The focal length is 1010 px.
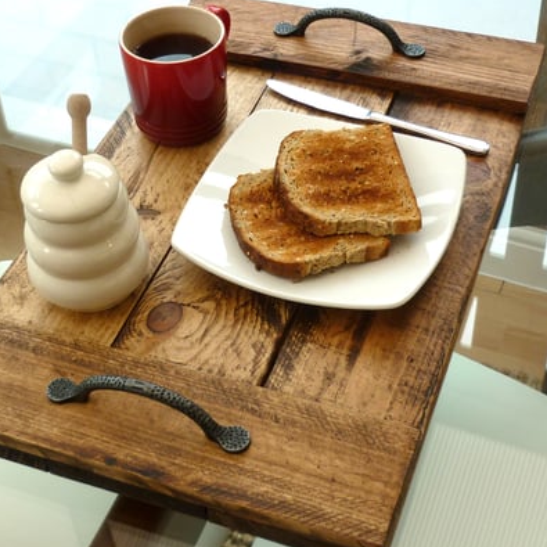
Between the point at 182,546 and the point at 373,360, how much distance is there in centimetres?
22

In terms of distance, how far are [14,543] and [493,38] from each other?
769mm

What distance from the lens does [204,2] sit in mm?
1278

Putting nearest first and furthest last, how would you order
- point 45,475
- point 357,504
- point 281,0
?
point 357,504, point 45,475, point 281,0

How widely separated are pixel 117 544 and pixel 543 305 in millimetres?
538

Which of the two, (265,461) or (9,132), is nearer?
(265,461)

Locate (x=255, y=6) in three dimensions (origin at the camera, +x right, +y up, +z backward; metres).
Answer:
(-0.02, 0.33, -1.25)

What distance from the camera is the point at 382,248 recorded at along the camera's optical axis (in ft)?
2.98

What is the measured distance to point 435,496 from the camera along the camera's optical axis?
1030mm

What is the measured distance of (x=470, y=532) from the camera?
3.28ft

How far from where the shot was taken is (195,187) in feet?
3.26

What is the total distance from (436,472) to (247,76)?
0.49 metres

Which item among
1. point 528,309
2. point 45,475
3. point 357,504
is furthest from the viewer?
point 528,309

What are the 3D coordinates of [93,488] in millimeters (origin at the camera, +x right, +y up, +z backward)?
(-151, -180, -849)

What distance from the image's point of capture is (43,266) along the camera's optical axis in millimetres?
875

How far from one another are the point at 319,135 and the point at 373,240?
0.53 feet

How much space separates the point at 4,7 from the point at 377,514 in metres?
0.94

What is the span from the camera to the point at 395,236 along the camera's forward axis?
3.07 ft

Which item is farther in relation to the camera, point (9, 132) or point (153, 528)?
point (9, 132)

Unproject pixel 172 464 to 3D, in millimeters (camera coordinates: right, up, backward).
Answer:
(-78, -148, -782)

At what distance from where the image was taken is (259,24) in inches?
47.9

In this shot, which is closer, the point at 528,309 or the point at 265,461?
the point at 265,461

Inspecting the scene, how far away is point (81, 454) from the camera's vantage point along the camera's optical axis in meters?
0.79
